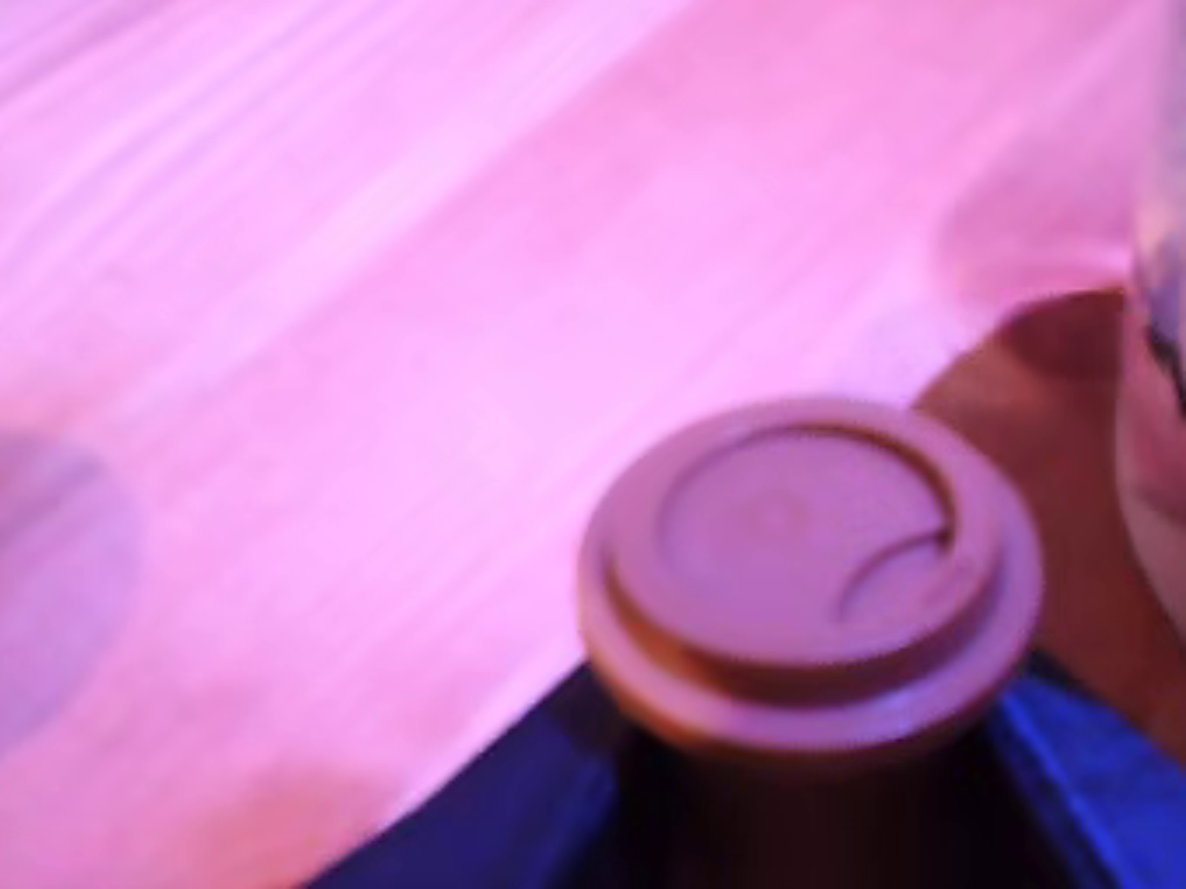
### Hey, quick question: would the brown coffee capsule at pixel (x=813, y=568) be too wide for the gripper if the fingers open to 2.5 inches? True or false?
False

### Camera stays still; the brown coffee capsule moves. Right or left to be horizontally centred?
Left

